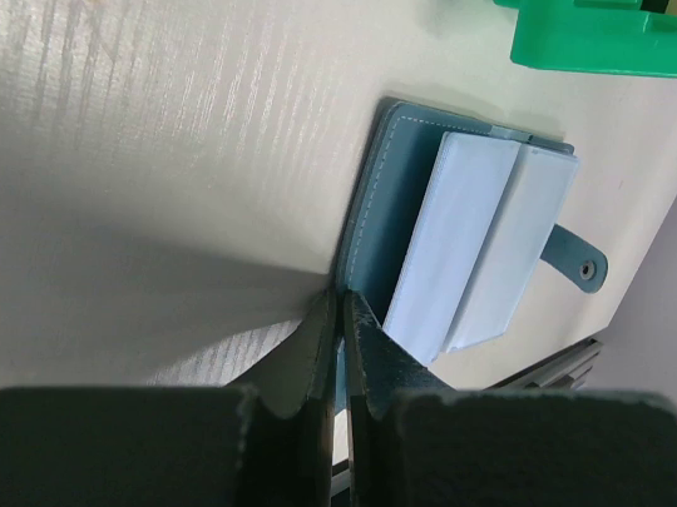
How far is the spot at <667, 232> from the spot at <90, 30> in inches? 32.3
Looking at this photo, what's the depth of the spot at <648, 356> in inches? 28.8
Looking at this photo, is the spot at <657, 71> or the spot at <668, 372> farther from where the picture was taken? spot at <668, 372>
